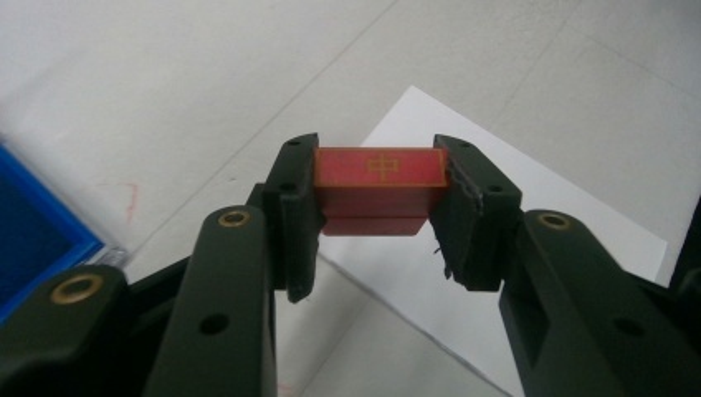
Seen from the camera, pixel 452,23 lies at a depth of 0.22 metres.
In the real scene, pixel 101,105 and the red stamp block at 379,189 are separated by 0.16 metres, point to point.
In this image, the depth of the red stamp block at 379,189 is roughly 0.10 metres.
Pixel 452,23 and pixel 571,71 are 0.08 metres apart.
Of pixel 493,192 and pixel 571,71, the camera is closer to pixel 493,192.
